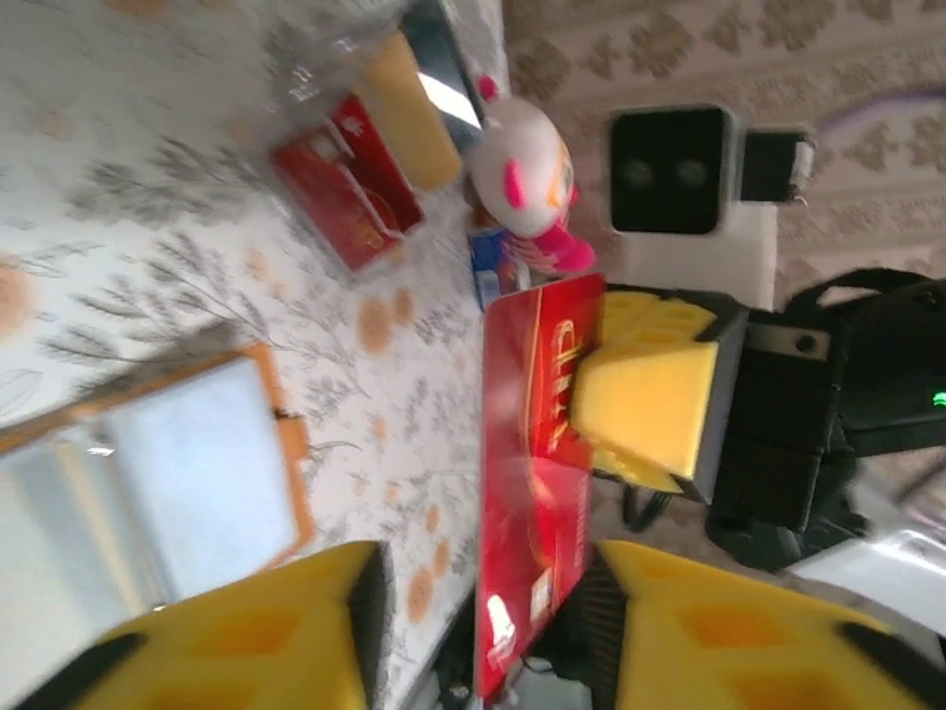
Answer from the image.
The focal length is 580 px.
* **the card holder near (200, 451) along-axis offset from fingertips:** 11.6 centimetres
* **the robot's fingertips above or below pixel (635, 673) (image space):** Above
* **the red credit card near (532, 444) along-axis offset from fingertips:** 3.0 centimetres
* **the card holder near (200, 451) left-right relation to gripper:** Left
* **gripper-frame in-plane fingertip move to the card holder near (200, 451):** Left 11.1 centimetres / down 6.0 centimetres
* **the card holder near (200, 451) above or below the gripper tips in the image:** Above
